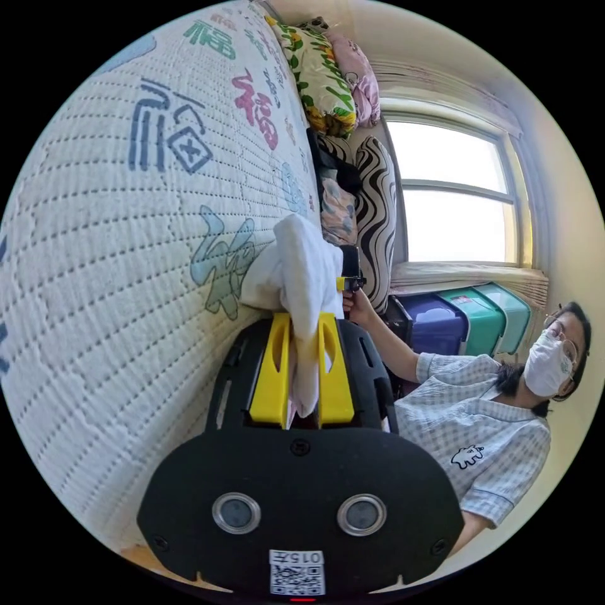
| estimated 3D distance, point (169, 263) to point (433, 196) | 166.4 cm |
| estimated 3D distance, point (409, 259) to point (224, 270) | 125.1 cm |
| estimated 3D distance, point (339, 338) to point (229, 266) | 7.8 cm |
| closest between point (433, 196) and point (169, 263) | point (169, 263) |
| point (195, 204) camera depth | 7.0 cm |
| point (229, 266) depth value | 10.2 cm |
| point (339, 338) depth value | 9.5 cm |
